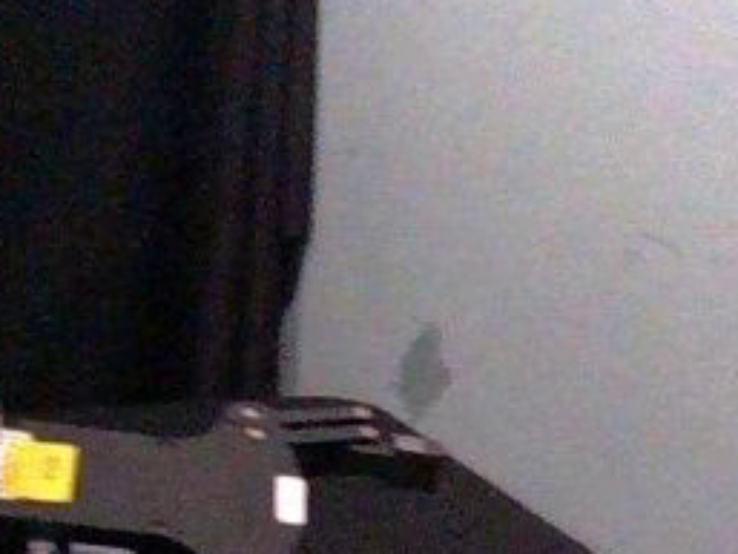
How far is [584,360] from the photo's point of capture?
67.0 centimetres

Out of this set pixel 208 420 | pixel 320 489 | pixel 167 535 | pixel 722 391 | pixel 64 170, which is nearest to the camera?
pixel 167 535

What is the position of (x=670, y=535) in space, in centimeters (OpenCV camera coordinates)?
(16.2, 13.9, 60.1)

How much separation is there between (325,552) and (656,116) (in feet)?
0.97

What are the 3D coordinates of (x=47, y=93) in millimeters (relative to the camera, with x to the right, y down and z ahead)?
(-257, -145, 918)

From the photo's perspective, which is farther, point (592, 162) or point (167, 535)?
point (592, 162)

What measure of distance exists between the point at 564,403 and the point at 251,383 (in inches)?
15.42

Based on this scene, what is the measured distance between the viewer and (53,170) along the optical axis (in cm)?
93.2

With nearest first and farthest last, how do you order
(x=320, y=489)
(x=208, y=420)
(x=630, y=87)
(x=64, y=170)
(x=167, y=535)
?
(x=167, y=535), (x=630, y=87), (x=320, y=489), (x=208, y=420), (x=64, y=170)

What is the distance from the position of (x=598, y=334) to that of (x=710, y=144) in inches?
5.02

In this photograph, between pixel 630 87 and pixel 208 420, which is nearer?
pixel 630 87

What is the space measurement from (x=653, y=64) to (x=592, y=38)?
0.181 feet

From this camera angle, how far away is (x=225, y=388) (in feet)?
3.27

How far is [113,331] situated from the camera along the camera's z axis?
986 millimetres

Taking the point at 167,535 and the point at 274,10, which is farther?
the point at 274,10

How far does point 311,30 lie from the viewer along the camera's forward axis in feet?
3.16

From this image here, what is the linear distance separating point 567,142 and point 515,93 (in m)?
0.06

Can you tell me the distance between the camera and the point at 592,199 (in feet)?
2.18

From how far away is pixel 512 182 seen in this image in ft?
2.40

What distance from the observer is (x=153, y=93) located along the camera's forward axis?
961 millimetres

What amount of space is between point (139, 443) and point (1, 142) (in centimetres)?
61.9

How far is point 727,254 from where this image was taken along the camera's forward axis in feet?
1.89

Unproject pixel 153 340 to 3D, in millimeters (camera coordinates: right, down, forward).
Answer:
(-193, 57, 1006)
